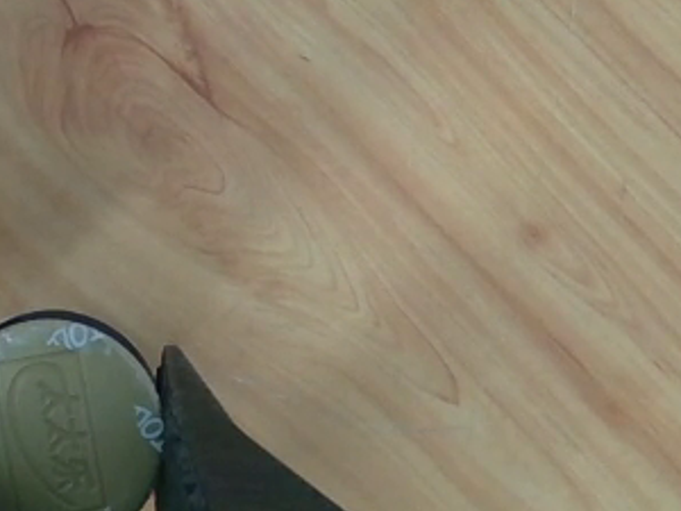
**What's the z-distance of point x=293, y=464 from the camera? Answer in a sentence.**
The depth is 0.275 m.

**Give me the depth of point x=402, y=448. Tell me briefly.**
About 0.285 m.

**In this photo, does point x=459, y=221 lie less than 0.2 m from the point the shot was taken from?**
no

